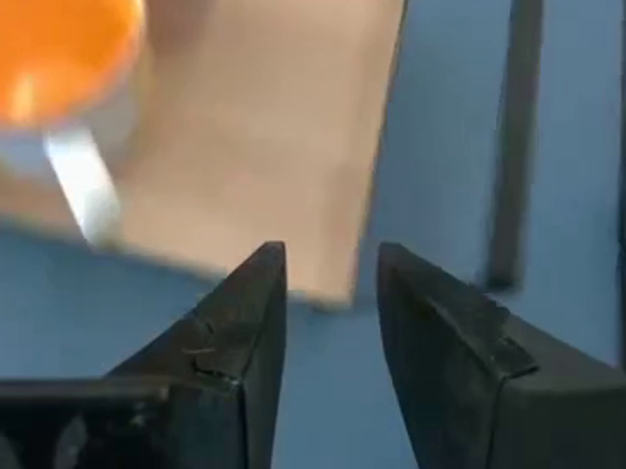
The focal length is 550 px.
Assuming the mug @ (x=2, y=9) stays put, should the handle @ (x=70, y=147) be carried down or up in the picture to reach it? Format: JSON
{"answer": "up"}

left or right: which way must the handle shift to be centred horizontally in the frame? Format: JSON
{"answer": "right"}

